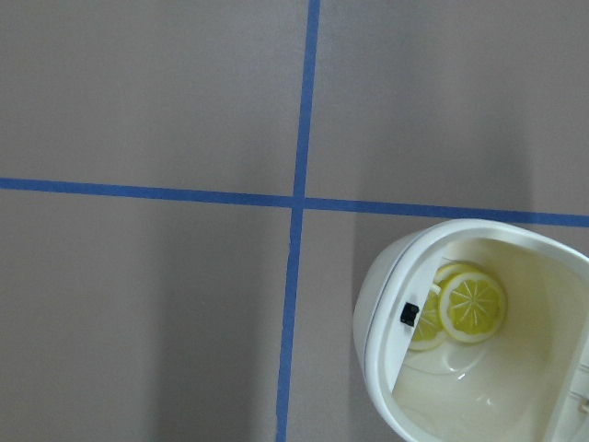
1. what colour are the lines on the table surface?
The lines are blue.
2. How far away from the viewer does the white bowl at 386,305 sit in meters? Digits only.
0.232
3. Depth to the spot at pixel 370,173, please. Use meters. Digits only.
0.372
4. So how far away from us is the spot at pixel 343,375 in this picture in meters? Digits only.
0.363
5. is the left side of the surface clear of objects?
Yes, it's clear.
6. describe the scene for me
A grey surface is divided by two crossing blue lines. At the lower right there's a white, bowl-like container with yellow lemon-slice shapes inside, and a small black square shows near its rim. The rest of the surface is clear.
